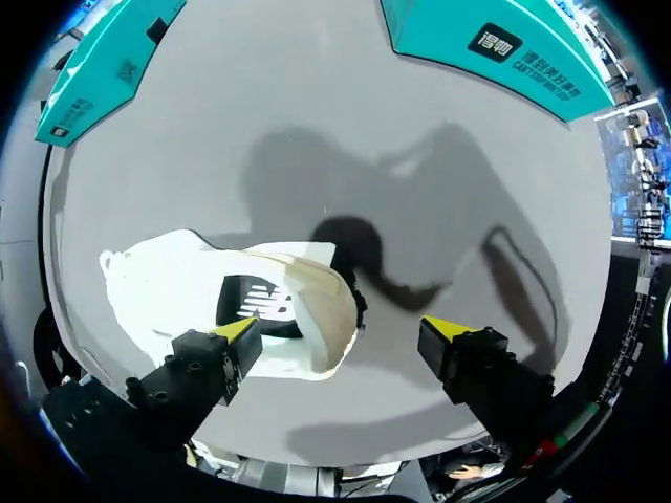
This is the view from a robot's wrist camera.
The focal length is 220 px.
The spot at pixel x=402, y=201 is at a depth of 20.3cm.
The photo places the spot at pixel x=451, y=240 at a depth of 20.7cm.
The distance separating the spot at pixel x=451, y=240 and the spot at pixel x=473, y=276 is roughly 5.1cm.
In this image, the depth of the spot at pixel x=170, y=112 is roughly 18.8cm.
